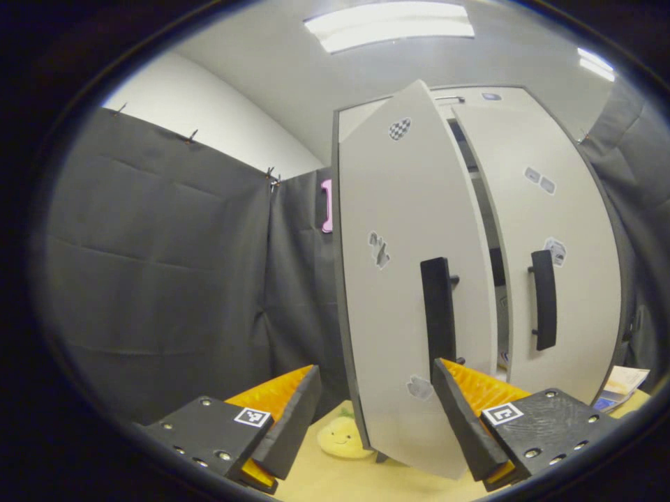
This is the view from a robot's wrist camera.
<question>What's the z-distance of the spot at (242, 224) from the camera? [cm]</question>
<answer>110.9 centimetres</answer>
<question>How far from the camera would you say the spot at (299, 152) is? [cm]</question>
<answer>213.3 centimetres</answer>
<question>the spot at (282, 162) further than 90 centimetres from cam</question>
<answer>yes</answer>
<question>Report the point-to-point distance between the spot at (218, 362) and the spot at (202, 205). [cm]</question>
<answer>79.5 centimetres</answer>
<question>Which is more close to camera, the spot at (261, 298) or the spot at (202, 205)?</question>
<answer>the spot at (202, 205)</answer>
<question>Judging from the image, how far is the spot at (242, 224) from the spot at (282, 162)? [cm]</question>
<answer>103.2 centimetres</answer>
